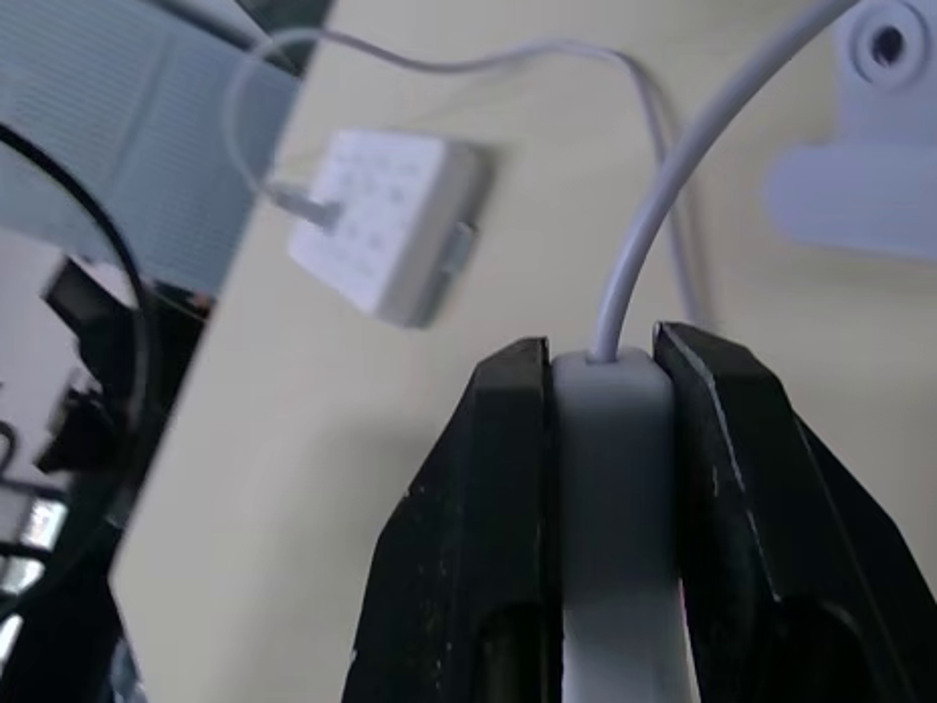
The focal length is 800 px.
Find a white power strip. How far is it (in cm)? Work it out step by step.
Pixel: (384, 229)
Endpoints: (355, 305), (422, 137)
Size in the image = sqrt((422 - 355)^2 + (305 - 137)^2) = 181 px
Actual size ≈ 8.2 cm
Depth = focal length * actual size / size in the image = 800 * 8.2 / 181 = 36.2 cm
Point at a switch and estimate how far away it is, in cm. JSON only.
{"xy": [610, 467], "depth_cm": 8.2}
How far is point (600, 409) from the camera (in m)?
0.082
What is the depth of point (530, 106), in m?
0.350
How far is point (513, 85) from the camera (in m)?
0.368
